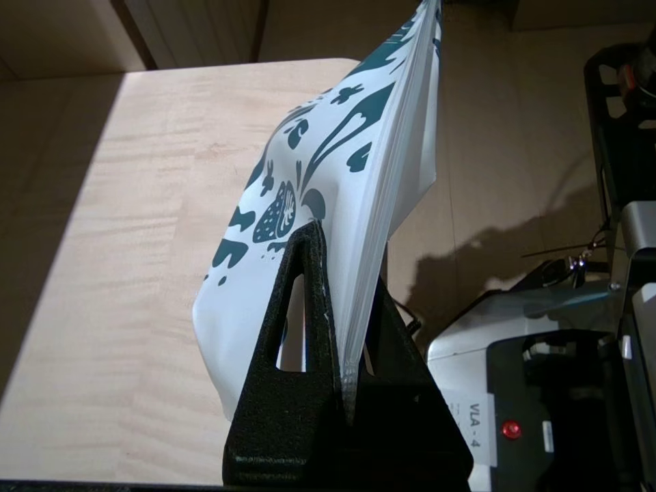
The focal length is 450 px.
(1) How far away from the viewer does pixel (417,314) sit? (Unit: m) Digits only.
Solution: 1.04
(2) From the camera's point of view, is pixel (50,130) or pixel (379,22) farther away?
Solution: pixel (379,22)
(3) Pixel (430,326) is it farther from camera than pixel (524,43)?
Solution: Nope
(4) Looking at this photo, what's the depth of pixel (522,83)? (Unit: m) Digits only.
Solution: 1.34
